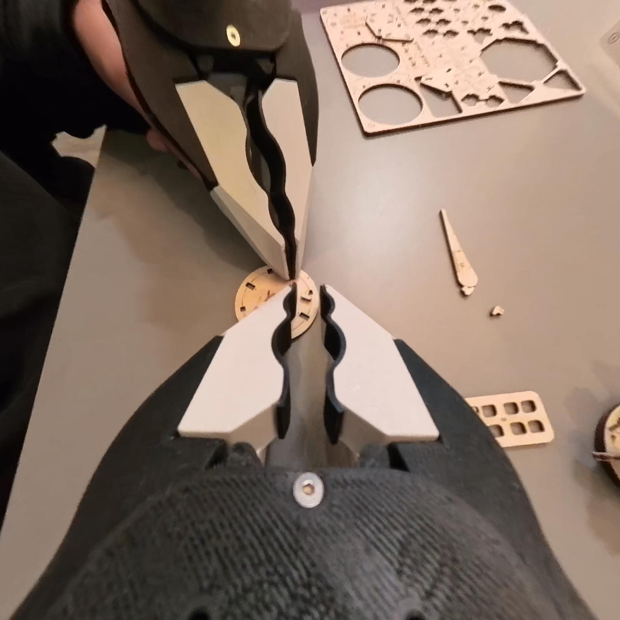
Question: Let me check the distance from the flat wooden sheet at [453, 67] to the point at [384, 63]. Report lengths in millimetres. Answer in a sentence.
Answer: The point at [384, 63] lies at a distance from the flat wooden sheet at [453, 67] of about 60mm.

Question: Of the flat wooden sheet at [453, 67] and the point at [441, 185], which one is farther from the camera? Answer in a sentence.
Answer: Ranking the point at [441, 185] and the flat wooden sheet at [453, 67] by depth, the farther comes out as the flat wooden sheet at [453, 67].

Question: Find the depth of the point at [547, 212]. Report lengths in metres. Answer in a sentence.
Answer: Along the camera's viewing axis, the point at [547, 212] is 0.179m out.

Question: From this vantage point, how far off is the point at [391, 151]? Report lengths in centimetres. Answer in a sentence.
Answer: The distance between the lens and the point at [391, 151] is 20.4cm.

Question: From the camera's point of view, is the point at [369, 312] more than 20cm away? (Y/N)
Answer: N.

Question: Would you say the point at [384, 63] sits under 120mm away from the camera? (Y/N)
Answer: N.

